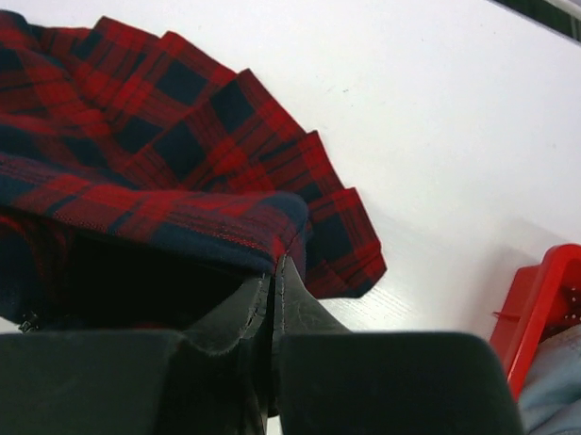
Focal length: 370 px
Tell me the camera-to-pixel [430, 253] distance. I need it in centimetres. 38.6cm
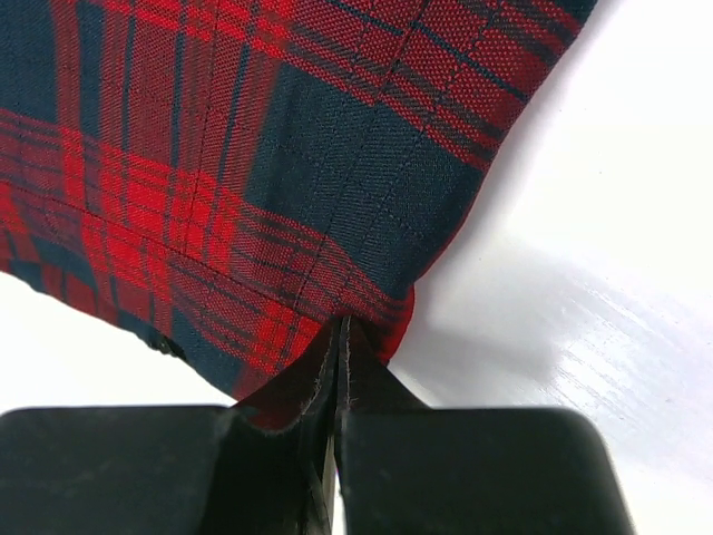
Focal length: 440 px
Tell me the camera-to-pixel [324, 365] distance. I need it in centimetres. 10.0cm
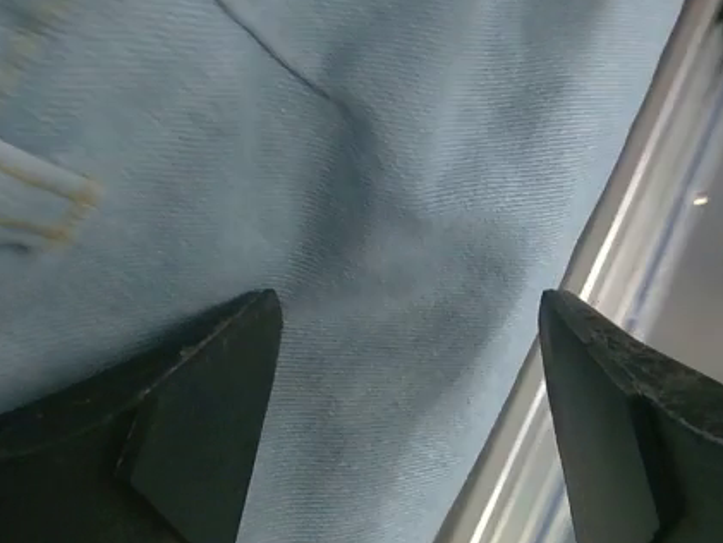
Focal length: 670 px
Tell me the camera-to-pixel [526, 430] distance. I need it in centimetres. 27.7cm
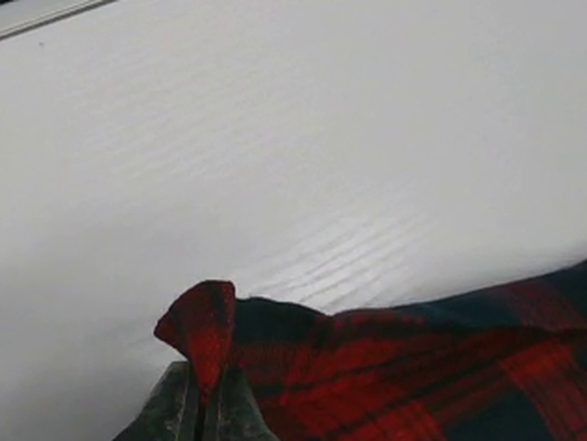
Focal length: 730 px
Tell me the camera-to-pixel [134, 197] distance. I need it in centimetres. 23.2cm
